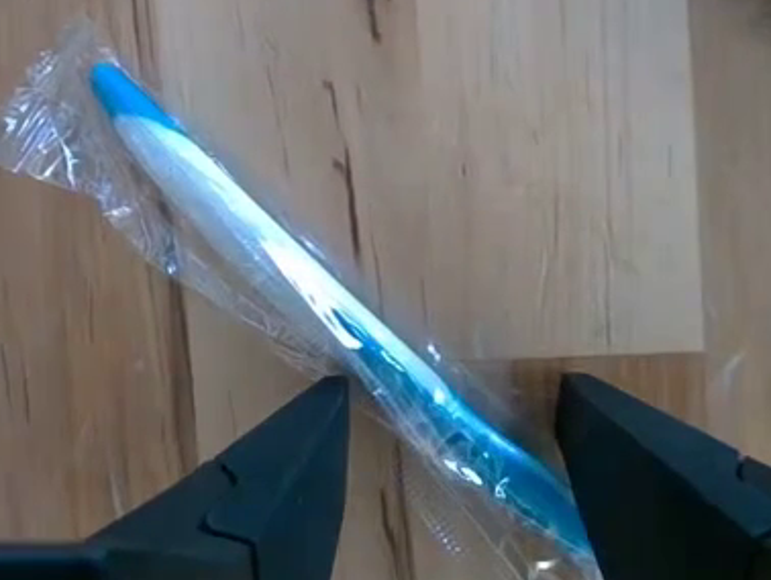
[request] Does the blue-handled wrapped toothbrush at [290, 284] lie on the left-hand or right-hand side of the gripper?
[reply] It's left for the blue-handled wrapped toothbrush at [290, 284].
